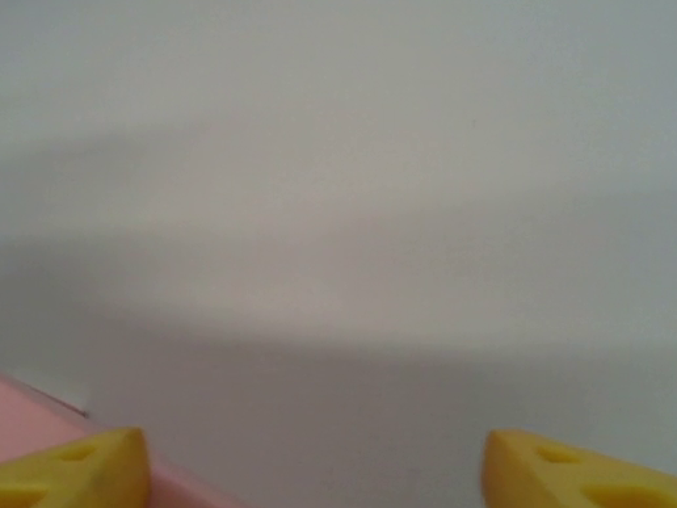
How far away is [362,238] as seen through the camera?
9.34 inches

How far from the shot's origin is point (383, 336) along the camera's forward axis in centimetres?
20.7

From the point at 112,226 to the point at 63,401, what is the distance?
4.10 inches

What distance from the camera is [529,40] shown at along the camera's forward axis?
278mm

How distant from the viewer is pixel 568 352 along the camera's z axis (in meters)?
0.183

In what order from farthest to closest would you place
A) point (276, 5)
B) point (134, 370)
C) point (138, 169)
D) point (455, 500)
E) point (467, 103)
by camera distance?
point (276, 5) > point (138, 169) > point (467, 103) > point (134, 370) > point (455, 500)

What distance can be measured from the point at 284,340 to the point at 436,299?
0.216 feet

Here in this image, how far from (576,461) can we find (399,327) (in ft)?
0.421

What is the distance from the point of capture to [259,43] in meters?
0.355

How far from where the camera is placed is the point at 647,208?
0.674ft

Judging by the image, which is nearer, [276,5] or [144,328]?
[144,328]

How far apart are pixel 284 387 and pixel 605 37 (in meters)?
0.233

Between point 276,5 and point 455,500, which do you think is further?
point 276,5

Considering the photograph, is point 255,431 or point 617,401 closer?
point 617,401

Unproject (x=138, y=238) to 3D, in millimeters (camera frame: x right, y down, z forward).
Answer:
(-112, -9, 282)

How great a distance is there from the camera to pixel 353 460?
180 mm

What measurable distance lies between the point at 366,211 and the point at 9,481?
0.633ft

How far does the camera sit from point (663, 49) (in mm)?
247

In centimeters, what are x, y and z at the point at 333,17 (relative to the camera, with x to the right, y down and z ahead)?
(-0.3, -16.0, 34.6)

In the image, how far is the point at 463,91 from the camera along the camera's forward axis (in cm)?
27.1

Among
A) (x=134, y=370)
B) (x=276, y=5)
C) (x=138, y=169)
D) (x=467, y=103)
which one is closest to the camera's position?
(x=134, y=370)

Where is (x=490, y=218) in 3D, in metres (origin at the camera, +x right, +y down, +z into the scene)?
(0.065, -0.015, 0.223)

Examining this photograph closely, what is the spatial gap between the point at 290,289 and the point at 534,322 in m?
0.103
